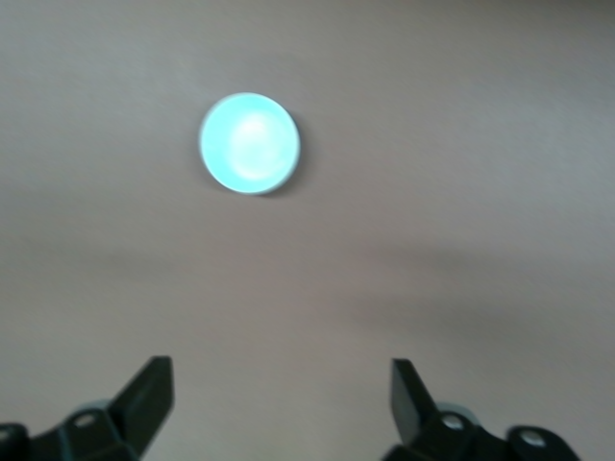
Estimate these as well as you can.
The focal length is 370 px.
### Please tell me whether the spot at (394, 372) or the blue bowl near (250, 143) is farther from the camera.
the blue bowl near (250, 143)

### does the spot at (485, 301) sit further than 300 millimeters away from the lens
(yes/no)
yes

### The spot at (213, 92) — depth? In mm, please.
approximately 483 millimeters

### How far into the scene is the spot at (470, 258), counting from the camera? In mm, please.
approximately 515 millimeters

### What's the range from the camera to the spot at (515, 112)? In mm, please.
approximately 477 millimeters

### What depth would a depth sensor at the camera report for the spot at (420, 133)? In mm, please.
approximately 485 millimeters

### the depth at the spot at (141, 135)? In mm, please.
approximately 496 millimeters

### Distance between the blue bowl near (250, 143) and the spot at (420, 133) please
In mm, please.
approximately 223 millimeters

